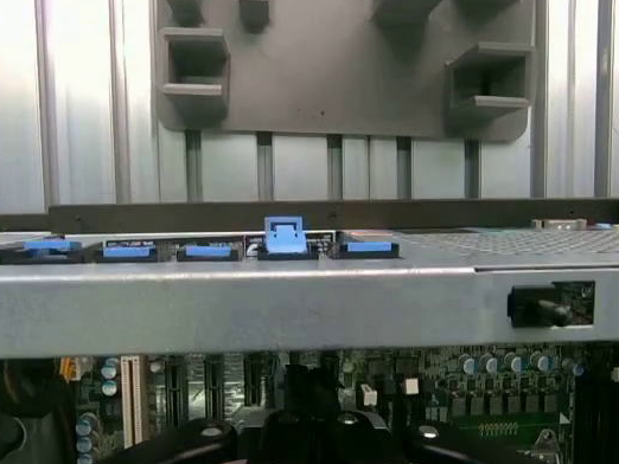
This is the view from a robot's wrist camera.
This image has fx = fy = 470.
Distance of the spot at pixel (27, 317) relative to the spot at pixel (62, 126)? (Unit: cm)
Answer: roughly 19.1 centimetres
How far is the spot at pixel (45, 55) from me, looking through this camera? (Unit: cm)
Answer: Around 24.5 centimetres.
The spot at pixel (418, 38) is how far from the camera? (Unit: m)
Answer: The depth is 0.262 metres.
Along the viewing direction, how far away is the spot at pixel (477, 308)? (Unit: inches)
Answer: Maybe 3.9 inches.
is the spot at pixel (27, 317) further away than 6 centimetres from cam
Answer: Yes
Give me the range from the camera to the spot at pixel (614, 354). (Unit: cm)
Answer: Somewhere near 26.3 centimetres.
